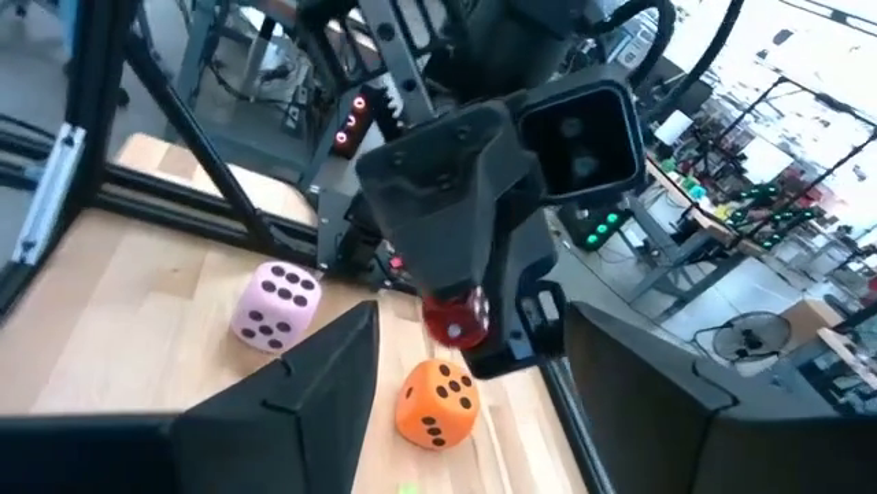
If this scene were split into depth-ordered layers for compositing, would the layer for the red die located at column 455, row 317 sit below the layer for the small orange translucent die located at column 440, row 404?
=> No
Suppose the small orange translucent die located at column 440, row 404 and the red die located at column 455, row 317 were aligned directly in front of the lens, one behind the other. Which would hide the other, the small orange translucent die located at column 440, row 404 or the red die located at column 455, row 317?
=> The red die
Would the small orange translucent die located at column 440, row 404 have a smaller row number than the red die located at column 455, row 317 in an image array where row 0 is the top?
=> No
